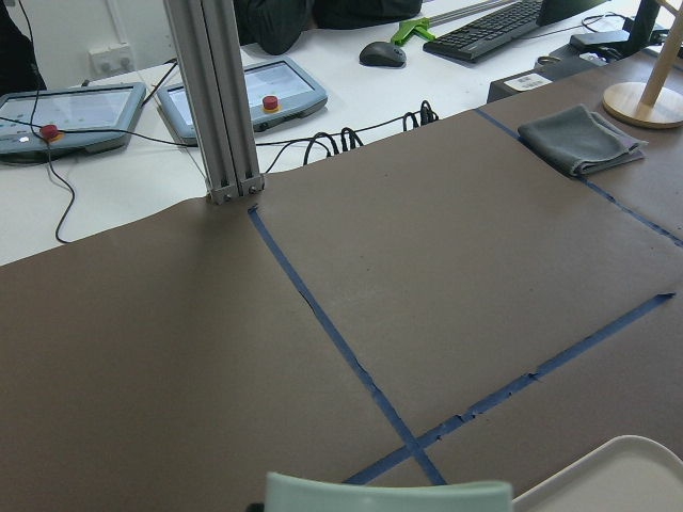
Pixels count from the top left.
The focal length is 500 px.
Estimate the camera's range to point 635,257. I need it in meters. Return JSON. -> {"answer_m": 0.530}
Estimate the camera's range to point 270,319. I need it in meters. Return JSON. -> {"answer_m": 0.483}
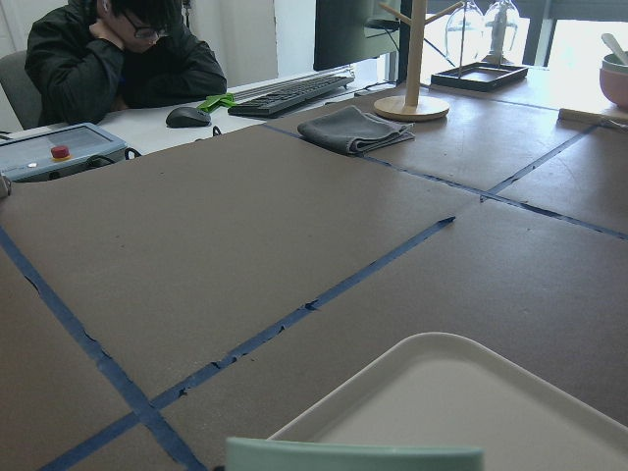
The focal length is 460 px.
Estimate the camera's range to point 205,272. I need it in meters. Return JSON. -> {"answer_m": 0.369}
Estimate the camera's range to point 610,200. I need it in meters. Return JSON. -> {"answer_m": 0.466}
